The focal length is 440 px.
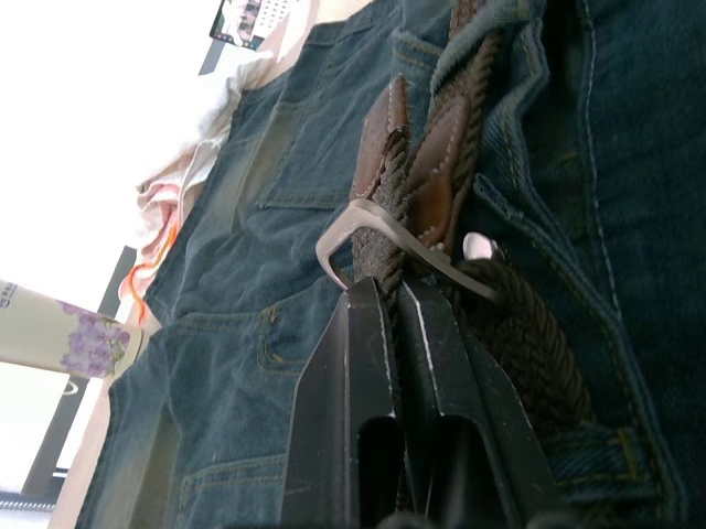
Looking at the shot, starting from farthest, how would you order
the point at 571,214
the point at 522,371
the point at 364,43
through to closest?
1. the point at 364,43
2. the point at 571,214
3. the point at 522,371

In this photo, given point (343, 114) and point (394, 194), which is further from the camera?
point (343, 114)

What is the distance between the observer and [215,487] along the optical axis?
0.218m

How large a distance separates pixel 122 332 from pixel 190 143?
23.5 cm

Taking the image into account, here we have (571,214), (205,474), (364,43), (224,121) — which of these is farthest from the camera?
(224,121)

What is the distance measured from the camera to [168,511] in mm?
252

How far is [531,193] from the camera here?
4.47 inches

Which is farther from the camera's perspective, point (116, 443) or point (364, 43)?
point (116, 443)

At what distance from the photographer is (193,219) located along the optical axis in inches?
18.58

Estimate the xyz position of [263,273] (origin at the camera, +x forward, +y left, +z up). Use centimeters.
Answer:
(26.1, 5.2, -0.7)

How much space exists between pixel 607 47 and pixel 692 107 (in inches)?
1.28

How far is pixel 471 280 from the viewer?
0.092m

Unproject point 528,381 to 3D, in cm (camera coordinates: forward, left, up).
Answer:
(8.5, -3.6, -2.4)

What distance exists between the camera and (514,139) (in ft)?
0.390

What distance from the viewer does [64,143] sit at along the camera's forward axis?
0.815 metres

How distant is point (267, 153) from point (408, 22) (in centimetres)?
16.5

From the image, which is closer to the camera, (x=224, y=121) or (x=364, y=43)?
(x=364, y=43)

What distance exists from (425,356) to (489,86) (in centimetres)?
9.9

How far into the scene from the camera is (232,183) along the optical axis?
16.46 inches

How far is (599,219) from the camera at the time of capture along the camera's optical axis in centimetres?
10.6

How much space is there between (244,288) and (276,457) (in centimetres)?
11.8

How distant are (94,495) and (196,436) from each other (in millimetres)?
213

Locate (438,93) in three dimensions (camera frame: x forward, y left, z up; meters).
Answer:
(0.137, -0.029, 0.054)
